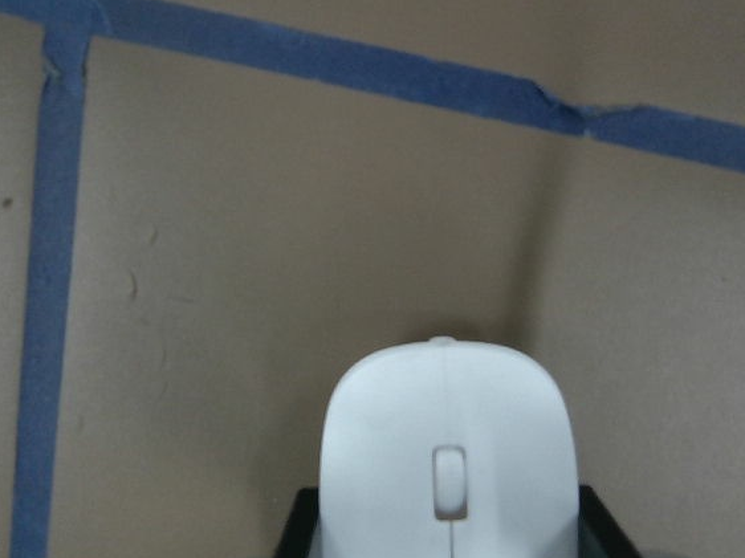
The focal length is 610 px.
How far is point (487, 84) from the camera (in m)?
0.14
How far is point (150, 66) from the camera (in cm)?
13.6
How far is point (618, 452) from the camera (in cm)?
15.7
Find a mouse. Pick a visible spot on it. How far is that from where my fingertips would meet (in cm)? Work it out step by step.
Where the fingertips would meet: at (444, 523), depth ≈ 16.0 cm
Mouse: at (450, 481), depth ≈ 12.9 cm
Forward = object depth - fingertip depth = 12.9 - 16.0 = -3.1 cm
Right of the fingertips ≈ -0.1 cm
Down from the fingertips ≈ -2.0 cm
Straight-line distance = sqrt(forward^2 + right^2 + down^2) = sqrt((-3.1)^2 + (-0.1)^2 + (-2.0)^2) = 3.7 cm
